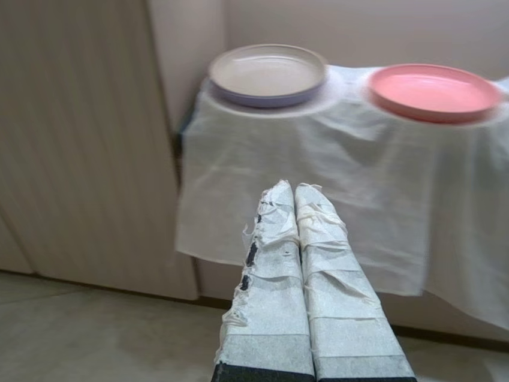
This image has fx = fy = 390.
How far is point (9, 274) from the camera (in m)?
1.008
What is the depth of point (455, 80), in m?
0.659
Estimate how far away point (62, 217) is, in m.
0.781
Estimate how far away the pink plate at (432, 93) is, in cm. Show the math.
True span: about 19.6 cm
Endpoints: (368, 85), (499, 102)
Apparent span = sqrt((499 - 368)^2 + (102 - 85)^2) = 132 px
Distance from the camera = focal length * true span / apparent span = 390 * 19.6 / 132 = 57.9 cm
